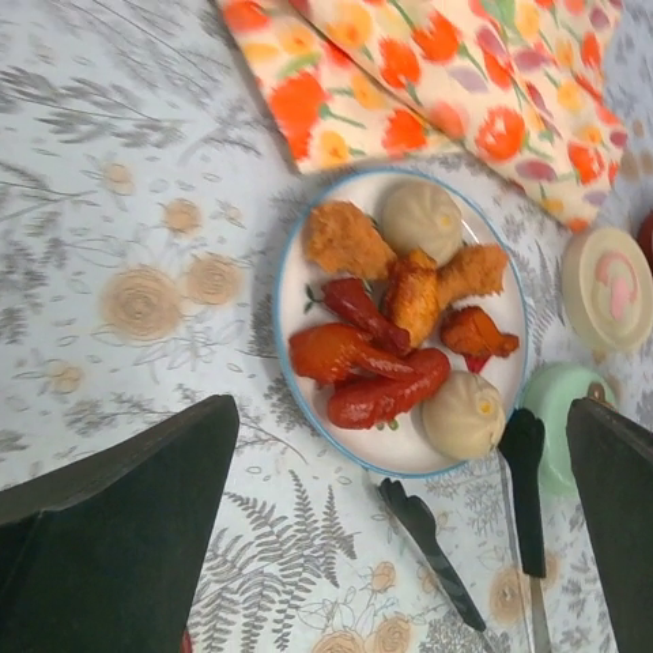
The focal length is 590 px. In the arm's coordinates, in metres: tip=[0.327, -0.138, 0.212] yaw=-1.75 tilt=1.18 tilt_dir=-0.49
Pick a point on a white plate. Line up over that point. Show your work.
White plate: pixel (389, 449)
Spot straight below the gripper: (178, 430)
Offset right in the picture: about 0.129 m
Offset up in the picture: about -0.010 m
Picture right, in the arm's axes = (cos(yaw), sin(yaw)) = (cos(-1.75), sin(-1.75)) = (-0.178, -0.984)
Picture up, in the arm's axes = (-sin(yaw), cos(yaw)) = (0.984, -0.178)
Move = offset right * picture right + offset up * picture up = 0.129 * (-0.178, -0.984) + (-0.010) * (0.984, -0.178) = (-0.033, -0.125) m
Goal = tip + move = (0.327, -0.138) + (-0.033, -0.125) = (0.294, -0.263) m
Length of the move = sqrt((-0.033)^2 + (-0.125)^2) = 0.129 m
Lined up before the move (within 0.02 m)? 0.129 >= 0.02, so no
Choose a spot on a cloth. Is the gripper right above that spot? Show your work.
Cloth: pixel (393, 78)
Spot straight below the gripper: (178, 430)
Offset right in the picture: about 0.115 m
Offset up in the picture: about 0.239 m
Picture right, in the arm's axes = (cos(yaw), sin(yaw)) = (cos(-1.75), sin(-1.75)) = (-0.178, -0.984)
Picture up, in the arm's axes = (-sin(yaw), cos(yaw)) = (0.984, -0.178)
Move = offset right * picture right + offset up * picture up = 0.115 * (-0.178, -0.984) + 0.239 * (0.984, -0.178) = (0.215, -0.156) m
Goal = tip + move = (0.327, -0.138) + (0.215, -0.156) = (0.542, -0.294) m
Length of the move = sqrt(0.215^2 + (-0.156)^2) = 0.266 m
Lined up (within 0.02 m)? 0.266 >= 0.02, so no
